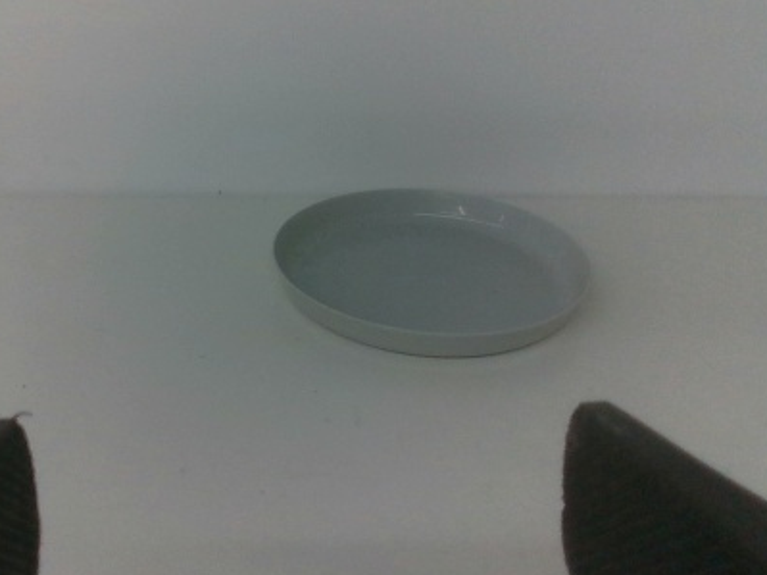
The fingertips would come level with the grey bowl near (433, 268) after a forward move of 399 millimetres.
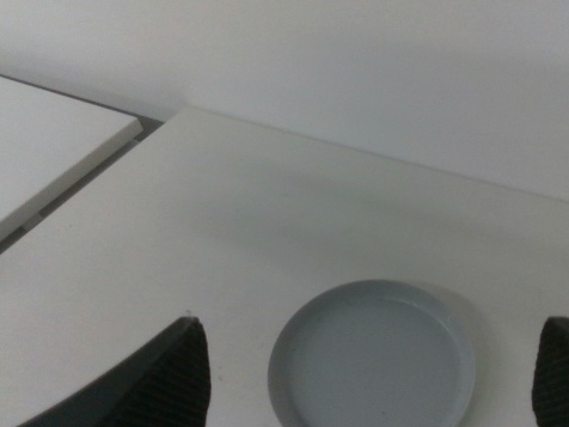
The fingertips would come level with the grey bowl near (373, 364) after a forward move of 330 millimetres.
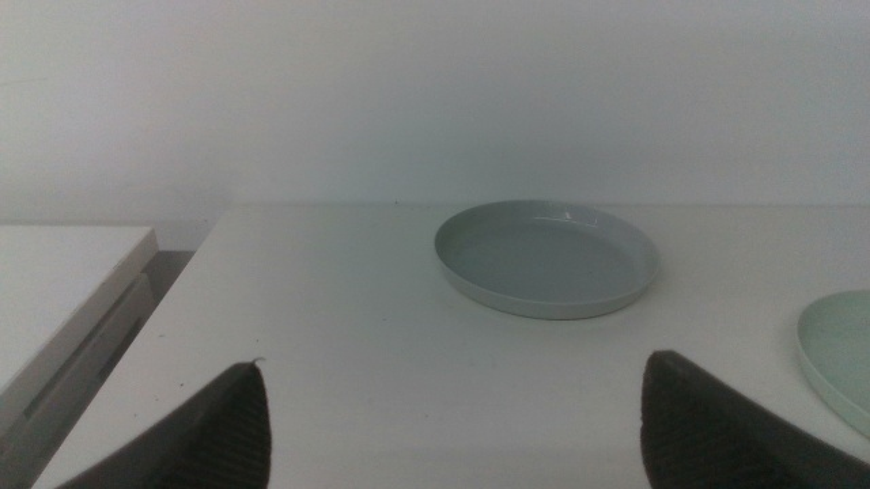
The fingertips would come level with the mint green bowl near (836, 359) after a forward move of 257 millimetres.
